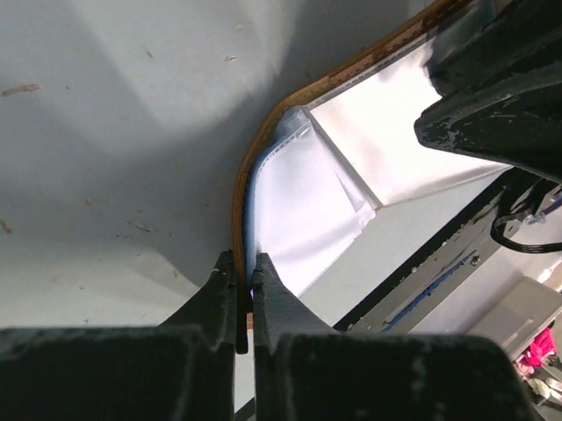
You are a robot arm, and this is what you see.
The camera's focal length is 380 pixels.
**Question:** Estimate depth: the surface at (74, 363). (Unit: meters) Tell me briefly.
**Answer:** About 0.031m from the camera.

**Question:** When you look at this picture and think about how far things are from the camera, which would you say is nearer, the surface at (17, 203) or the surface at (198, 183)? Tell me briefly.
**Answer:** The surface at (17, 203).

**Question:** Would the surface at (178, 239) be farther from the viewpoint than the surface at (457, 224)?
**Answer:** No

**Question:** How far from the camera would you say the surface at (116, 50) is, in meters? Tell me briefly.
**Answer:** Around 0.086m.

**Question:** What's the range from the camera to the surface at (549, 141), in meters? Answer in a sentence.
**Answer:** It's about 0.099m away.

**Question:** How far does the surface at (17, 203) sit from the surface at (178, 239), in meters? Tell me briefly.
**Answer:** 0.053m

